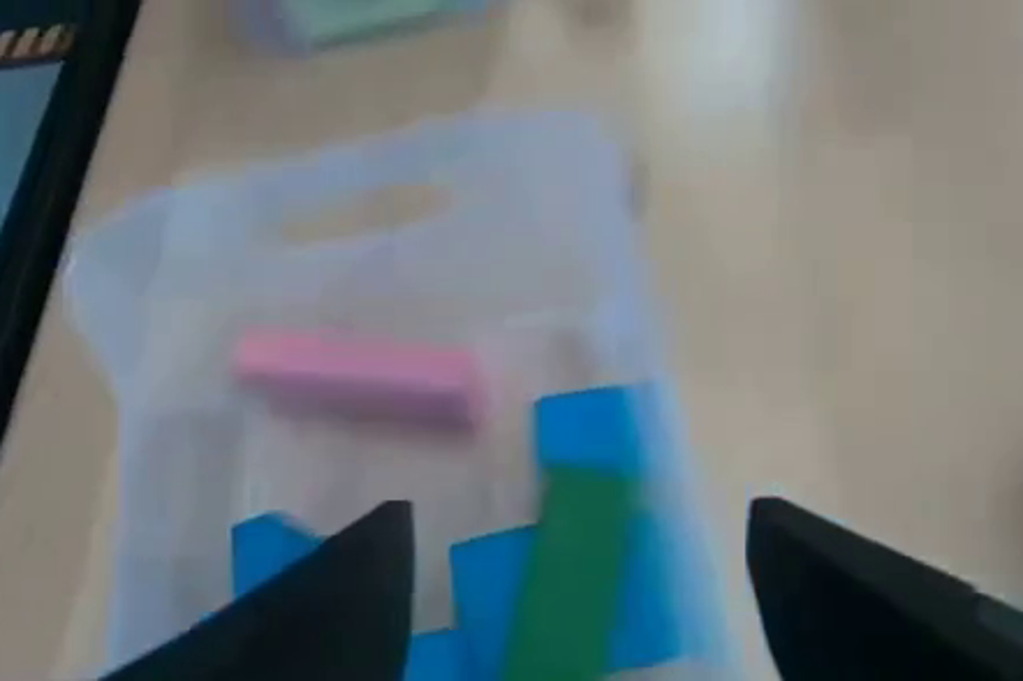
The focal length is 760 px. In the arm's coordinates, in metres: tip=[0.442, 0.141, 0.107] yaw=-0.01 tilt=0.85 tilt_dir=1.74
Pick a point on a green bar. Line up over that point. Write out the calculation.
Green bar: at (563, 612)
Spot straight below the gripper: (619, 649)
Gap right in the picture: about -0.012 m
Gap up in the picture: about 0.008 m
Picture right, in the arm's axes = (cos(yaw), sin(yaw)) = (cos(-0.01), sin(-0.01)) = (1.000, -0.010)
Picture up, in the arm's axes = (-sin(yaw), cos(yaw)) = (0.010, 1.000)
Move = gap right * picture right + gap up * picture up = -0.012 * (1.000, -0.010) + 0.008 * (0.010, 1.000) = (-0.012, 0.008) m
New position = tip + move = (0.442, 0.141) + (-0.012, 0.008) = (0.430, 0.149) m
Distance to move = sqrt((-0.012)^2 + 0.008^2) = 0.014 m
Lined up to begin with (within 0.02 m)? 0.014 < 0.02, so yes
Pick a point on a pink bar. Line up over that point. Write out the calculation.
Pink bar: at (355, 376)
Spot straight below the gripper: (619, 649)
Gap right in the picture: about -0.070 m
Gap up in the picture: about 0.078 m
Picture right, in the arm's axes = (cos(yaw), sin(yaw)) = (cos(-0.01), sin(-0.01)) = (1.000, -0.010)
Picture up, in the arm's axes = (-sin(yaw), cos(yaw)) = (0.010, 1.000)
Move = gap right * picture right + gap up * picture up = -0.070 * (1.000, -0.010) + 0.078 * (0.010, 1.000) = (-0.069, 0.079) m
New position = tip + move = (0.442, 0.141) + (-0.069, 0.079) = (0.373, 0.220) m
Distance to move = sqrt((-0.069)^2 + 0.079^2) = 0.105 m
Lined up to begin with (within 0.02 m)? 0.105 >= 0.02, so no
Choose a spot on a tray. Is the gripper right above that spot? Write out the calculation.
Tray: at (160, 232)
Spot straight below the gripper: (619, 649)
Gap right in the picture: about -0.169 m
Gap up in the picture: about 0.167 m
Picture right, in the arm's axes = (cos(yaw), sin(yaw)) = (cos(-0.01), sin(-0.01)) = (1.000, -0.010)
Picture up, in the arm's axes = (-sin(yaw), cos(yaw)) = (0.010, 1.000)
Move = gap right * picture right + gap up * picture up = -0.169 * (1.000, -0.010) + 0.167 * (0.010, 1.000) = (-0.167, 0.169) m
New position = tip + move = (0.442, 0.141) + (-0.167, 0.169) = (0.275, 0.310) m
Distance to move = sqrt((-0.167)^2 + 0.169^2) = 0.238 m
Lined up (within 0.02 m)? 0.238 >= 0.02, so no
